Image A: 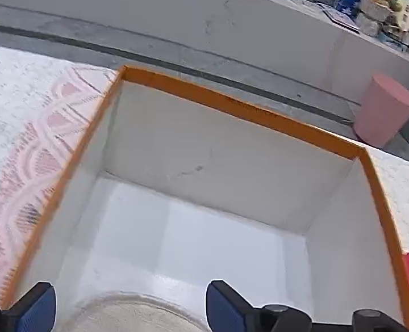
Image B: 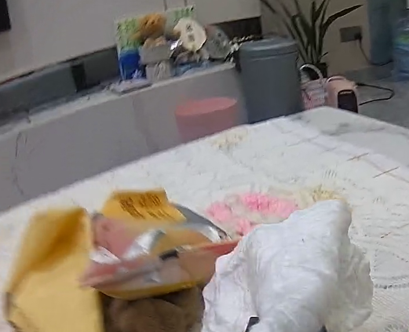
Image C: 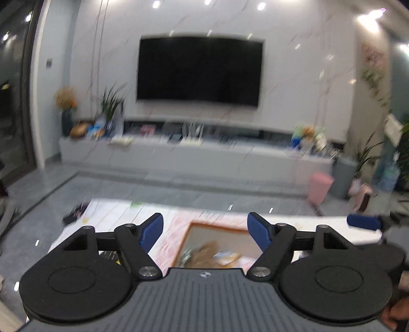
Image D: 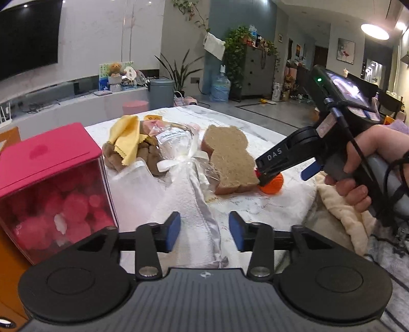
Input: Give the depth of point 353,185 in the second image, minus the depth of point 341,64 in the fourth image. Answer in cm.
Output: -269.5 cm
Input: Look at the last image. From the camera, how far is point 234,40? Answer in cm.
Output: 233.3 cm
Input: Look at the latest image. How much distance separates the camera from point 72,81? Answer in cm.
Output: 134.3 cm
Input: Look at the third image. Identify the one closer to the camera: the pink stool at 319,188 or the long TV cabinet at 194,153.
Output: the pink stool
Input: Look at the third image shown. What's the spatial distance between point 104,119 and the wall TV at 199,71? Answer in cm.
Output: 114.3 cm
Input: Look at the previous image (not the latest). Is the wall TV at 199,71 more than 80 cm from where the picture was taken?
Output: yep
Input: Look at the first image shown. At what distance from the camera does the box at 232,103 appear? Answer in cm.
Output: 32.8 cm
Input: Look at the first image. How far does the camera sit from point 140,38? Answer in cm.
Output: 160.6 cm
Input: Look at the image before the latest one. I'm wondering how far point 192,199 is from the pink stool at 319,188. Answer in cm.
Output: 106.1 cm
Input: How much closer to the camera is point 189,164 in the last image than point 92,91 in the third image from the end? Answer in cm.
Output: 162.2 cm
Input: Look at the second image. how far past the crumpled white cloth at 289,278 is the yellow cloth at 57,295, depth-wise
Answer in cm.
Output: 9.9 cm
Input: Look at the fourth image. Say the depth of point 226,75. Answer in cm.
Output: 265.3 cm
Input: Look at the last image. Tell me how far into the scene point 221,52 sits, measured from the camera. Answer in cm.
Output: 232.6 cm
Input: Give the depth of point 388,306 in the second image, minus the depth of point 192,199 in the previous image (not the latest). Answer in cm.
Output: -122.0 cm
